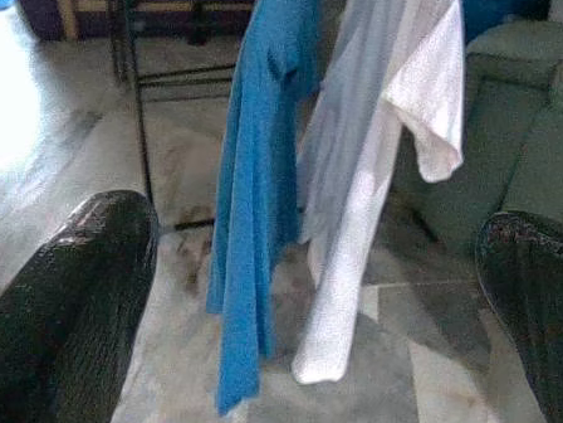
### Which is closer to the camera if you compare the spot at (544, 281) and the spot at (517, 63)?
Comparing the spot at (544, 281) and the spot at (517, 63), the smaller distance from the camera belongs to the spot at (544, 281).

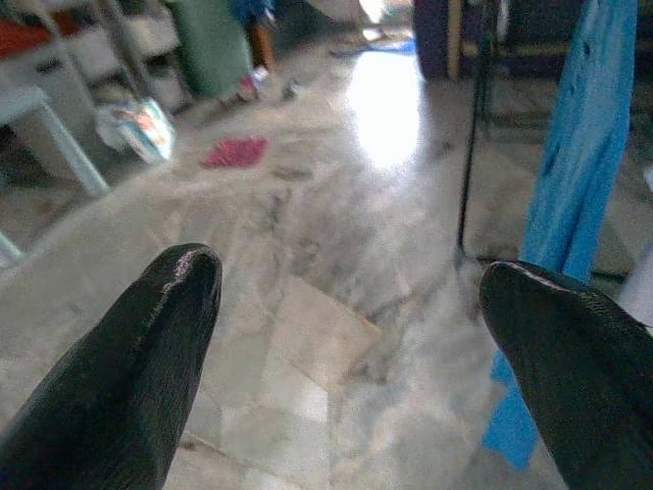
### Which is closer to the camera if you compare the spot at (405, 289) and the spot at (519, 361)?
Comparing the spot at (405, 289) and the spot at (519, 361), the smaller distance from the camera belongs to the spot at (519, 361).

